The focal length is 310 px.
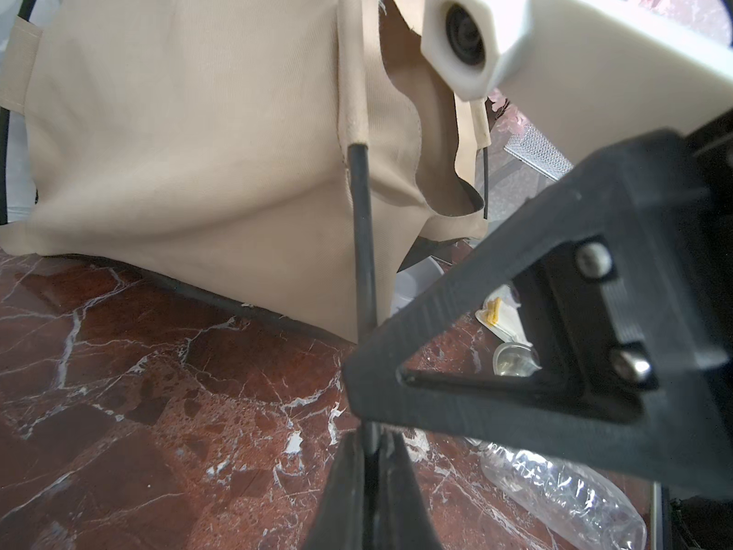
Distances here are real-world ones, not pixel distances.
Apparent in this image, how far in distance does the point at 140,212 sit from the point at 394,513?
0.209 metres

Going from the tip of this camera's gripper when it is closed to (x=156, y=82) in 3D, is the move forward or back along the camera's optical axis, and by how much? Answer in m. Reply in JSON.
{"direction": "forward", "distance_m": 0.081}

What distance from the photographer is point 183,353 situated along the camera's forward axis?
1.058 ft

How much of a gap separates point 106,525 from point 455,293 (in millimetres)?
300

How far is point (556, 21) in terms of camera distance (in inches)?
3.11

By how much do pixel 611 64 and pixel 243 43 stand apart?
15.3 cm

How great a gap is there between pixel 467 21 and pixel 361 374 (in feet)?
0.340

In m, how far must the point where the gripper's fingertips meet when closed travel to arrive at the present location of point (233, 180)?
0.134

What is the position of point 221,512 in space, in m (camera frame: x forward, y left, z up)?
(0.246, 0.114, -0.175)

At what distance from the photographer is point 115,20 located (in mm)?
199

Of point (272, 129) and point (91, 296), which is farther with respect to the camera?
point (91, 296)

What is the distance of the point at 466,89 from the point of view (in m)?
0.102

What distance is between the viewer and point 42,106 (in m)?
0.241

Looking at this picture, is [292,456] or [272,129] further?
[292,456]

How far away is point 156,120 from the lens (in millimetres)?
179

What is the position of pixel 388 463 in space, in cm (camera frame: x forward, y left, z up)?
(7.8, -0.6, -4.4)

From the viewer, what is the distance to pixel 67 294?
0.323 m

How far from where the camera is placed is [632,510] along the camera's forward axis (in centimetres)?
29.6

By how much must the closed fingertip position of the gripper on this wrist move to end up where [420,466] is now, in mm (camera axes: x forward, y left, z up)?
(227, -55, -138)

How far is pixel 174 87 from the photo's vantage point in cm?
17.0

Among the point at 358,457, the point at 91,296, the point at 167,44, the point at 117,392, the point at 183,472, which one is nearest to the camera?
the point at 358,457

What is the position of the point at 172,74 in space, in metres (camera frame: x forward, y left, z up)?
(0.170, 0.106, 0.103)

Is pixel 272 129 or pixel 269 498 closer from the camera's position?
pixel 272 129

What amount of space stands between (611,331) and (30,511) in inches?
13.59

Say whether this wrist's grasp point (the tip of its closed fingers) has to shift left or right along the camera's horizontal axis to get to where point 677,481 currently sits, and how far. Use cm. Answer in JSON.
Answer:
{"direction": "right", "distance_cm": 5.4}

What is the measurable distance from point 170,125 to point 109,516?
25.6 cm

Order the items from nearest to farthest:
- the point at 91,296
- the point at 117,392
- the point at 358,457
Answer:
1. the point at 358,457
2. the point at 117,392
3. the point at 91,296
